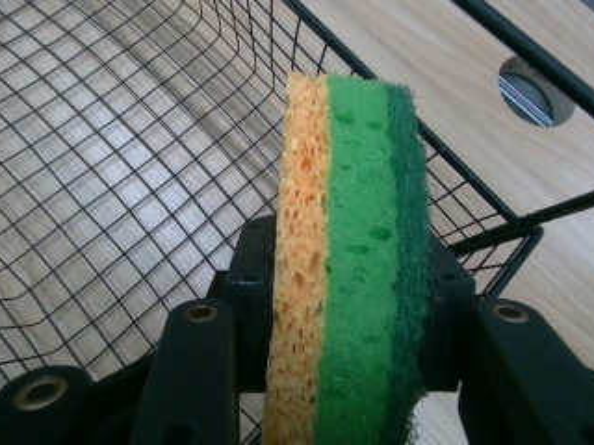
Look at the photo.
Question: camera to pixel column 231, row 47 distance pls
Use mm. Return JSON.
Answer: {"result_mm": 207}

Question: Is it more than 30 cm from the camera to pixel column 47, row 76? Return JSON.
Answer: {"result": false}

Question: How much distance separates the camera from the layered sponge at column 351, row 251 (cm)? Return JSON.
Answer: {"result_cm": 6.9}

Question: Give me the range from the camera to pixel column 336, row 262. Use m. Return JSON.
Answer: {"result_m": 0.069}

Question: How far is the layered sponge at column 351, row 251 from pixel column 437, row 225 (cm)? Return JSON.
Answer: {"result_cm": 14.3}

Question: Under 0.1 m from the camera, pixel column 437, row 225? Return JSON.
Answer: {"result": false}

